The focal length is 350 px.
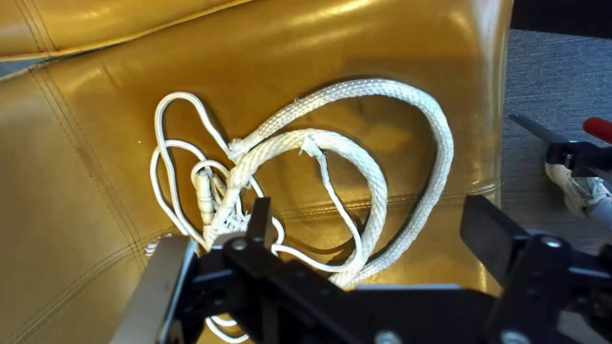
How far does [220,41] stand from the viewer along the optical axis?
0.999 ft

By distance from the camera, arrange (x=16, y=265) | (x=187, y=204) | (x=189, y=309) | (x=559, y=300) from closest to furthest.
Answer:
1. (x=559, y=300)
2. (x=189, y=309)
3. (x=16, y=265)
4. (x=187, y=204)

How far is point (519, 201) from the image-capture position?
1.141 metres

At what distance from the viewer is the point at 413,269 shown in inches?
15.23

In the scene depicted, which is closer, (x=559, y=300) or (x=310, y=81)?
(x=559, y=300)

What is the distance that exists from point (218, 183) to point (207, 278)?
10.50 inches

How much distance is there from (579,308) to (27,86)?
1.302 feet

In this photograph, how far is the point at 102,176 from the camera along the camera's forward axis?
36.6 cm

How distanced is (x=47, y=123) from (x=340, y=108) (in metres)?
0.267

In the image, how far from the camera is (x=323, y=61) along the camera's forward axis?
30.2cm

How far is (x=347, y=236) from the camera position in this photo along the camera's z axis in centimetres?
38.3

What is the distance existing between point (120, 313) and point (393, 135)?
0.355m

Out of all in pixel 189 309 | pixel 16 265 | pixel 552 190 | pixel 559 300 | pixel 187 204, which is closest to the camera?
pixel 559 300

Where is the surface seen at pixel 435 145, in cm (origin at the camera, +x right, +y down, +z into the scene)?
(12.1, -2.4, 32.7)

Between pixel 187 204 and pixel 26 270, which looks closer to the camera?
pixel 26 270

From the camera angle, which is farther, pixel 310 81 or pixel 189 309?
pixel 310 81

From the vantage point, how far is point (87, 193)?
36.0 cm

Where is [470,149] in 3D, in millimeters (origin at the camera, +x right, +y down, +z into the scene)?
(154, -21, 327)

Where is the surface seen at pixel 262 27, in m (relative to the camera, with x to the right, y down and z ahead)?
(-0.037, -0.122, 0.295)

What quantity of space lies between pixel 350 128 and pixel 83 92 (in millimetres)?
251

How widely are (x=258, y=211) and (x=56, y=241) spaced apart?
0.296 m

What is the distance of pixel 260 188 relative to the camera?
1.218 ft

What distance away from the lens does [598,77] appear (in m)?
0.955
